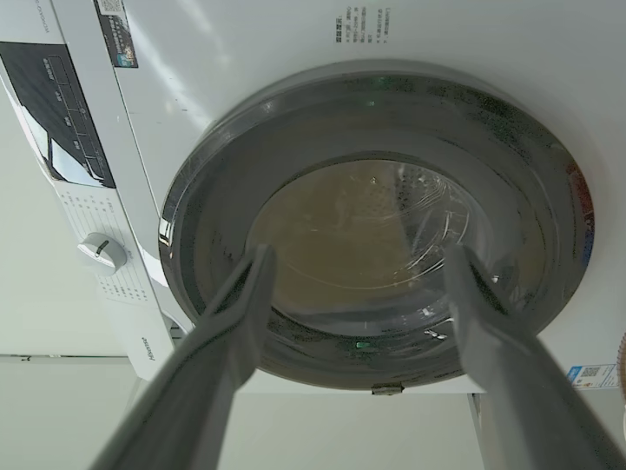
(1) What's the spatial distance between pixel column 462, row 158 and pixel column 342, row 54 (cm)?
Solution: 14.6 centimeters.
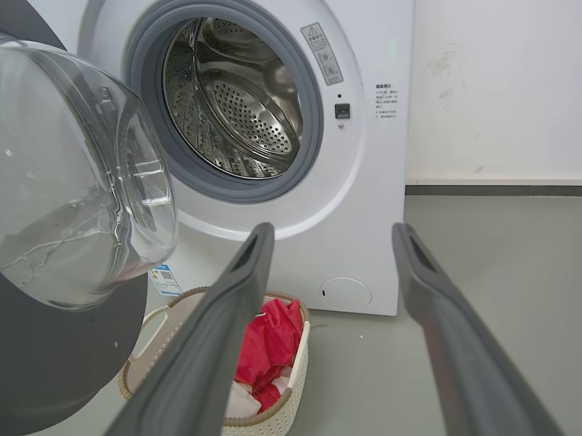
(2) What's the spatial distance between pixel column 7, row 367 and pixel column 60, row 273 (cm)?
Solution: 8.4 centimeters.
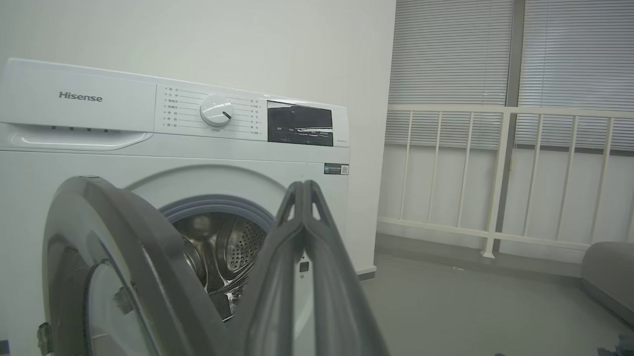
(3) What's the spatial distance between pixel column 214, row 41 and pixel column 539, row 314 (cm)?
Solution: 189.7 centimeters.
